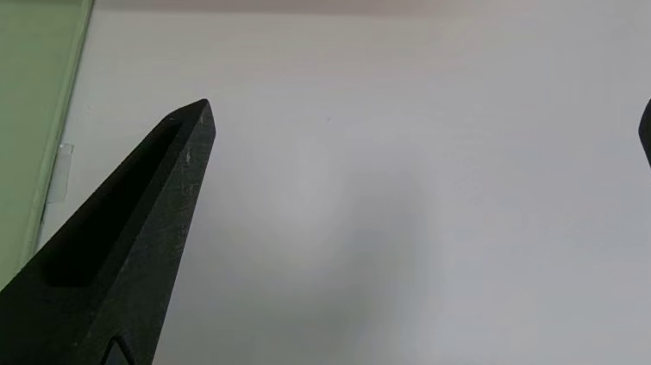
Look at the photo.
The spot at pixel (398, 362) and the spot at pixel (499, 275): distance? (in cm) ~6.5 cm
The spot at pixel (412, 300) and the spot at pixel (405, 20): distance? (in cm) ~17.2 cm
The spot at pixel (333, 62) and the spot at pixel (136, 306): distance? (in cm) ~24.8 cm
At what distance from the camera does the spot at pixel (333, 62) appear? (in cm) ~31.9 cm
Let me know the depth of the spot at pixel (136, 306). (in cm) ~9.0 cm
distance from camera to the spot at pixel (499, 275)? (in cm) ~26.6 cm
